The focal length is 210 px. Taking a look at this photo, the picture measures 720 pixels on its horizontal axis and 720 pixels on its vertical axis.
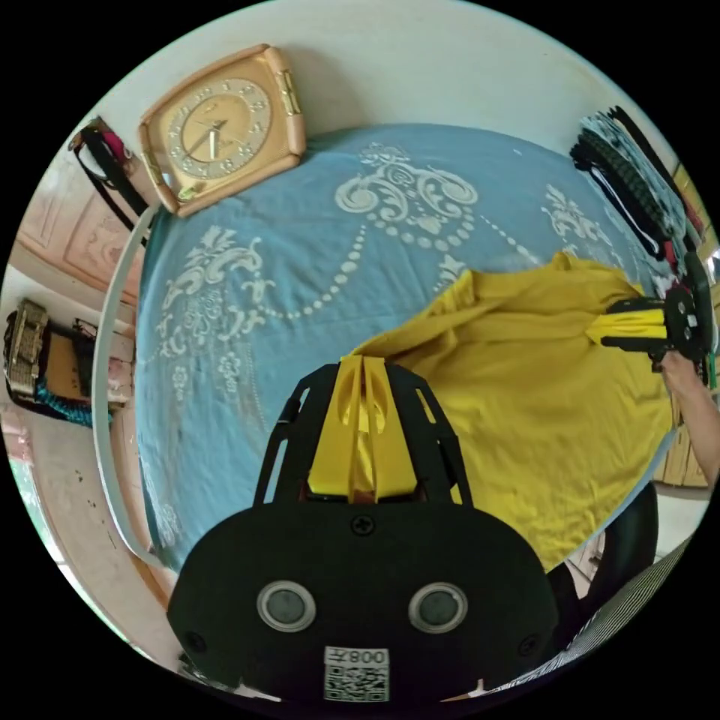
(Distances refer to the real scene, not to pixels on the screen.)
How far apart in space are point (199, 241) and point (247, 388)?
1.223 feet

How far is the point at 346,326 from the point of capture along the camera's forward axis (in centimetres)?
26.4

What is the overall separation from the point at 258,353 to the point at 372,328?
0.160 m

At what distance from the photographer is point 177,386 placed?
28.2cm

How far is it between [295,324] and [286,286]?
0.211 ft

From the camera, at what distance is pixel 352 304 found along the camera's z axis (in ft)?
0.881

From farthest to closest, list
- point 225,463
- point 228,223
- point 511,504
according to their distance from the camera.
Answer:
1. point 228,223
2. point 225,463
3. point 511,504

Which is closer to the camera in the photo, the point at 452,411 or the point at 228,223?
the point at 452,411

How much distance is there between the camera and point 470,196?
0.913 feet

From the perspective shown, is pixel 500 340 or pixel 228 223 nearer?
pixel 500 340

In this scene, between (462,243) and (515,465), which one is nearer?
(515,465)

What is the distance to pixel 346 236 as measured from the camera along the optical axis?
0.288 meters

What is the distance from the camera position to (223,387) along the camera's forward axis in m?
0.271

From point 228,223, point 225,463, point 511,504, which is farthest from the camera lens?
point 228,223

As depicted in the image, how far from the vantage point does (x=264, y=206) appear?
0.325 meters

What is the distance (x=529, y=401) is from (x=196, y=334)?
511mm

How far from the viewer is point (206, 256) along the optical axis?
323mm

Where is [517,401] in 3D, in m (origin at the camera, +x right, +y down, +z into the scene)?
(0.191, 0.045, 0.215)

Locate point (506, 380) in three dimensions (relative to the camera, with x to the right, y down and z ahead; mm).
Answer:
(175, 19, 220)

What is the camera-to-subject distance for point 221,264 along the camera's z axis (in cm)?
31.3

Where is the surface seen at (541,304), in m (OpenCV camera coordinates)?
(0.261, -0.089, 0.232)

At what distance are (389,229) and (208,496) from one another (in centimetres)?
50.7

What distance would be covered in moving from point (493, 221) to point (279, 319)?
384 mm
